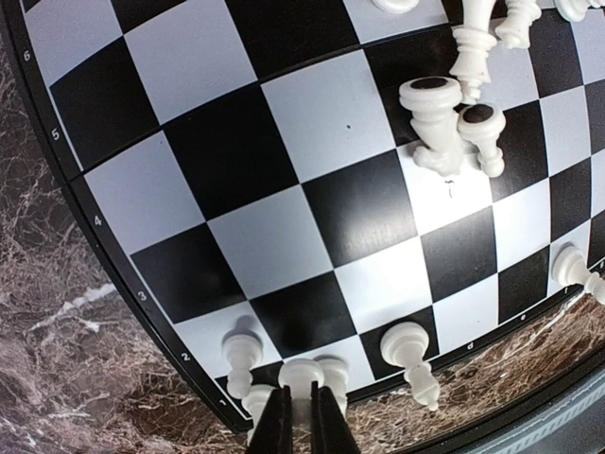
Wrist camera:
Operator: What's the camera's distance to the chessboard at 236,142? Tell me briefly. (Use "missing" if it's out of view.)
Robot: Roughly 9.1 cm from the viewpoint.
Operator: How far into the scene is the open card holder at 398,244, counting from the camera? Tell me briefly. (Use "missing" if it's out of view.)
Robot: missing
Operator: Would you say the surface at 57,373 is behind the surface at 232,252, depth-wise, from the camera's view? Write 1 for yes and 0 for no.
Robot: 1
